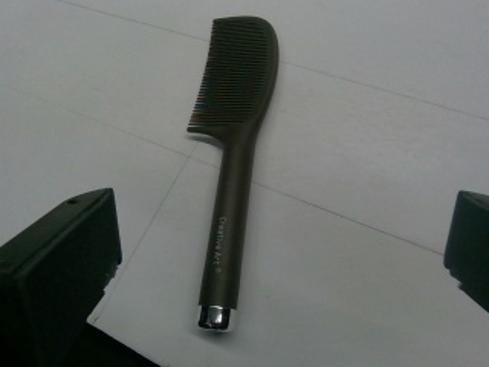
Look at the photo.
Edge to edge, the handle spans 0.7 inches.
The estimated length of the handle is 3.9 inches.
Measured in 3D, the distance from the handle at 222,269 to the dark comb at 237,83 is 5.0 inches.
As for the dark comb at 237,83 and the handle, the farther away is the dark comb.
